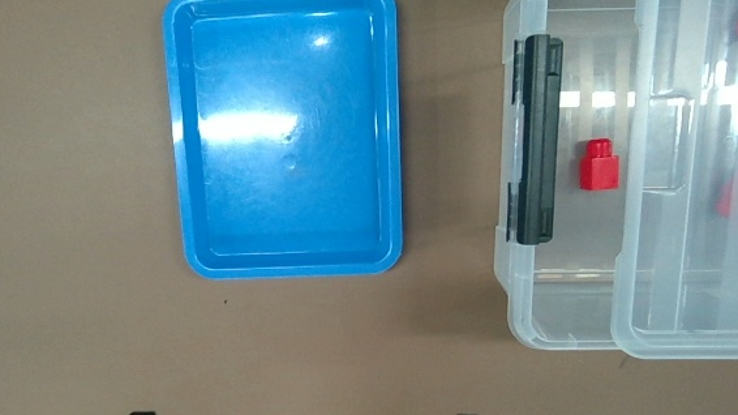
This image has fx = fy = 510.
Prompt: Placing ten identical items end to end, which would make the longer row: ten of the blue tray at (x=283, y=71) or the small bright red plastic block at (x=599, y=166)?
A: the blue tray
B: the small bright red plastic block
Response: A

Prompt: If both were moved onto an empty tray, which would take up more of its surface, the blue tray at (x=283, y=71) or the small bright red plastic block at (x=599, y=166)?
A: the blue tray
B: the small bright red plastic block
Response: A

